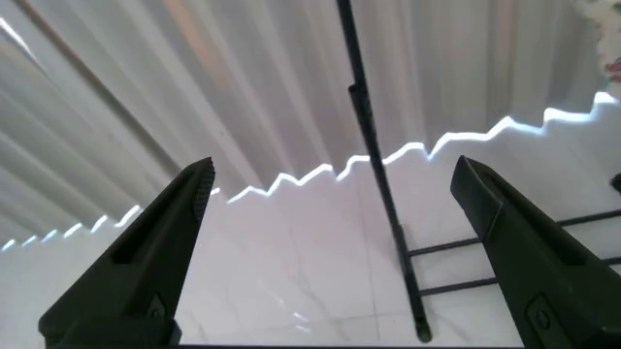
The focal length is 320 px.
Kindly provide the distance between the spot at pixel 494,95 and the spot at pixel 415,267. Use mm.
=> 725 mm
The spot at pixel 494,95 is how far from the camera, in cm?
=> 119.1 cm
